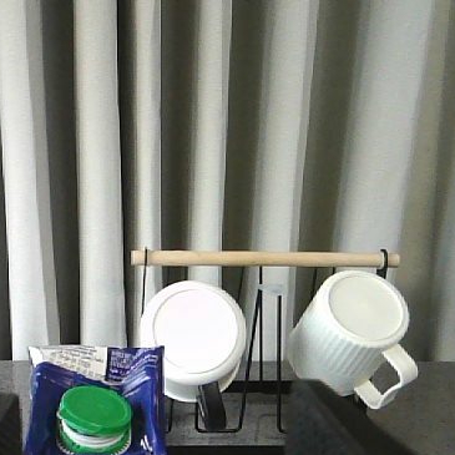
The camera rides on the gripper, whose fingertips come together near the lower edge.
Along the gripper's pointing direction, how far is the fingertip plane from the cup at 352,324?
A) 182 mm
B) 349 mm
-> B
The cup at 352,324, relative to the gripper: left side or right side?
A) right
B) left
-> A
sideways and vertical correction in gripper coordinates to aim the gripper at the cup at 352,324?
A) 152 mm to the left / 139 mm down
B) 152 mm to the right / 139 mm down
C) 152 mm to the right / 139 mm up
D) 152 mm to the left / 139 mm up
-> B
